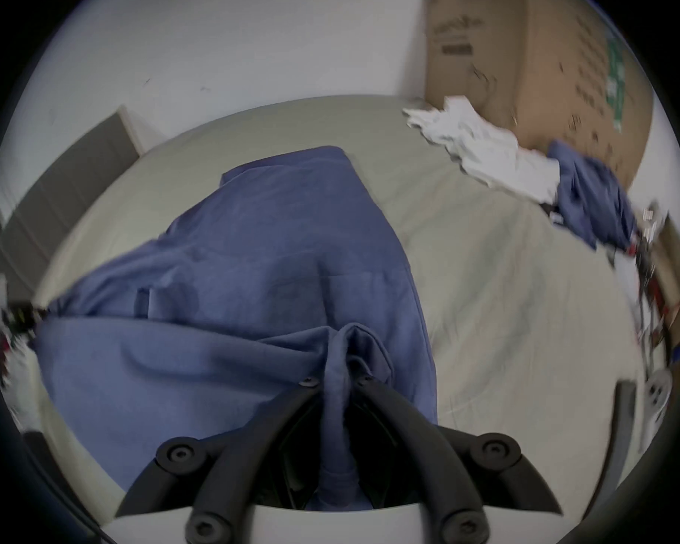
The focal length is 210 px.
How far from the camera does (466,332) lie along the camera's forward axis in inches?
4.49

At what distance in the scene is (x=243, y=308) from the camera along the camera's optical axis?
0.128 m

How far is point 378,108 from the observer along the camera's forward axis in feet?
1.446

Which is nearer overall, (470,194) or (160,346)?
(160,346)

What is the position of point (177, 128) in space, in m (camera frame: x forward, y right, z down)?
(0.702, -0.833, -0.750)

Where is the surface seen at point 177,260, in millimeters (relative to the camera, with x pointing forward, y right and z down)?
(151, -144, -11)

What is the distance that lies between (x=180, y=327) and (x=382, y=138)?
0.357m

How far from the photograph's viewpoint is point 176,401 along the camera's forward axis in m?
0.090

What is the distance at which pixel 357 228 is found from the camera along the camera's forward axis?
0.532ft

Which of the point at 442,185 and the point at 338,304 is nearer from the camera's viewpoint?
the point at 338,304

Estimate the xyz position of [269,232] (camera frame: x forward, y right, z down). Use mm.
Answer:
(165, -57, -32)

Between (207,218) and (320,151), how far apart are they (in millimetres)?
157

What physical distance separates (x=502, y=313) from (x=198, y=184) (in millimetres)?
383

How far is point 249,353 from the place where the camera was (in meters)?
0.108

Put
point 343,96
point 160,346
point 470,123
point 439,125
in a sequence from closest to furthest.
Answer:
point 160,346 → point 470,123 → point 439,125 → point 343,96

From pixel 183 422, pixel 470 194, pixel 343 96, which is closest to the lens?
pixel 183 422

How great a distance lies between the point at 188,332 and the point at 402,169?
264 millimetres

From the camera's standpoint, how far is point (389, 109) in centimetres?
43.8

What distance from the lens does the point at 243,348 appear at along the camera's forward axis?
110 millimetres

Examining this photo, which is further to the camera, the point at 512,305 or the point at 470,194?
the point at 470,194

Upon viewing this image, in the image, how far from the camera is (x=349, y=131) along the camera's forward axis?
31.8 cm

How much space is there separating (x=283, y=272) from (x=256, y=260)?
1.04 inches

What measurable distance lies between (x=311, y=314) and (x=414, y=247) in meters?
0.091
